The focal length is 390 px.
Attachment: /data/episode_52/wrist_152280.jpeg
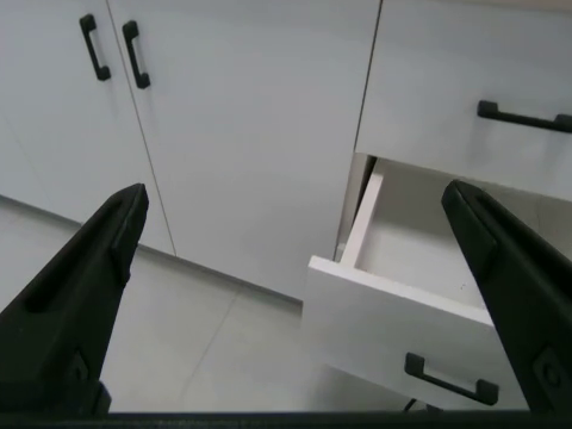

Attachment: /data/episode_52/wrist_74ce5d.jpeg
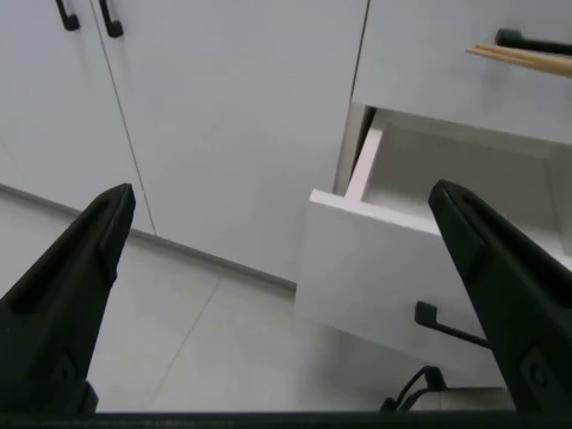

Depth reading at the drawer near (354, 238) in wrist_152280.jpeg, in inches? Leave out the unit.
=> 19.9
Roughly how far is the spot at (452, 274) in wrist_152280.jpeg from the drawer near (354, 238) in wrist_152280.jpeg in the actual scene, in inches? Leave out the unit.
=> 9.0
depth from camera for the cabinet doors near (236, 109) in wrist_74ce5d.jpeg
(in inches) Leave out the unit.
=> 22.4
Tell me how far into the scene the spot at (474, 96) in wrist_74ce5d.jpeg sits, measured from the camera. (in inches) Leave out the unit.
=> 18.1
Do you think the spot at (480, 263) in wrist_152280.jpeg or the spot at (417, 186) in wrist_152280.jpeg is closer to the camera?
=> spot at (480, 263) in wrist_152280.jpeg
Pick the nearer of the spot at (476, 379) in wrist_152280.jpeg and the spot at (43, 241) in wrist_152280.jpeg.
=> spot at (476, 379) in wrist_152280.jpeg
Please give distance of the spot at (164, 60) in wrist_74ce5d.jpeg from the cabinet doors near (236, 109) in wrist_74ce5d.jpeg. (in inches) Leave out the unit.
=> 5.0
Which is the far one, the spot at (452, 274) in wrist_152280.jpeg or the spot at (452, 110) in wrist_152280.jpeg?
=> spot at (452, 274) in wrist_152280.jpeg
